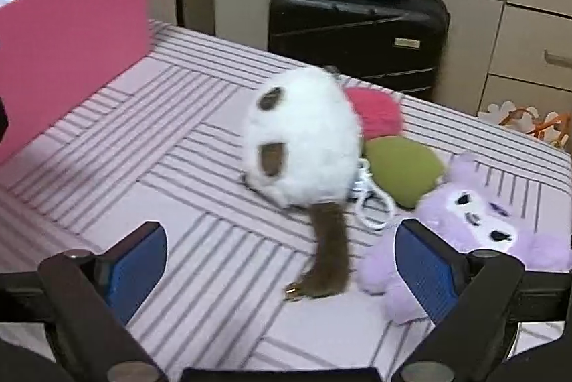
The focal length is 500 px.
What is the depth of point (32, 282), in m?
0.085
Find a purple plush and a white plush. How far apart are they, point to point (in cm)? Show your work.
Purple plush: at (462, 212), depth ~ 25.4 cm
White plush: at (314, 121), depth ~ 27.6 cm
Gap across the image ~ 9.4 cm
Depth gap = 27.6 - 25.4 = 2.2 cm
Total distance = sqrt(gap across the image**2 + depth gap**2) = sqrt(9.4**2 + 2.2**2) = 9.7 cm
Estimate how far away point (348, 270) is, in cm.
25.4
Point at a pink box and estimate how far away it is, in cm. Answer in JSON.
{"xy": [72, 33], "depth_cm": 35.7}
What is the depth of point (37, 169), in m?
0.320
